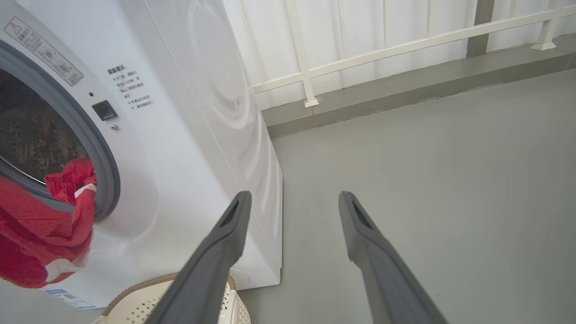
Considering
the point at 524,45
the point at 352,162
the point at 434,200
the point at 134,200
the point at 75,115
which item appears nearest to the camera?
the point at 75,115

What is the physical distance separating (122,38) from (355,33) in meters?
1.123

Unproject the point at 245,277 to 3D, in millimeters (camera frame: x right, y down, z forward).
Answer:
(-89, 207, 473)

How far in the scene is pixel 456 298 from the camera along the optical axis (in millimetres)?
401

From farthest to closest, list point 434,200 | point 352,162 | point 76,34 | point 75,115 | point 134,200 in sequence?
point 352,162, point 434,200, point 134,200, point 75,115, point 76,34

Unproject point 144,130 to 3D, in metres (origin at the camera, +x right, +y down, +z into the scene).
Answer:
(-0.170, -0.061, 0.260)

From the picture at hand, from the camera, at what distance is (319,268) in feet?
1.742

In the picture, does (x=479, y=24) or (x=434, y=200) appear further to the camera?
(x=479, y=24)

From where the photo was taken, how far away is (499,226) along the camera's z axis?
0.476 meters

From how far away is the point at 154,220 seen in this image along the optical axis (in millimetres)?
364

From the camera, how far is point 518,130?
684 mm

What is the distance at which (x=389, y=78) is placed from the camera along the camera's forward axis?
3.814 feet

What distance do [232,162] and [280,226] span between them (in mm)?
305

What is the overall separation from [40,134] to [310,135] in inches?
36.69

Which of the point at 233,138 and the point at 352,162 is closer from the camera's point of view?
the point at 233,138

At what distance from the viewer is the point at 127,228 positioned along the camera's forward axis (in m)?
0.396

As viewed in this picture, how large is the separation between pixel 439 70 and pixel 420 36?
19.0 centimetres

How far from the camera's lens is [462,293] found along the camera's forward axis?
404mm

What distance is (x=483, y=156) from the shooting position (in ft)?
2.125

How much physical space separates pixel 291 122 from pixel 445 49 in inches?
34.57

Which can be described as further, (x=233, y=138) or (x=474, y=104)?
(x=474, y=104)

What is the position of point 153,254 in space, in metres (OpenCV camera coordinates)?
(-0.254, 0.140, 0.417)

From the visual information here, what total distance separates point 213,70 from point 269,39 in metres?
0.857
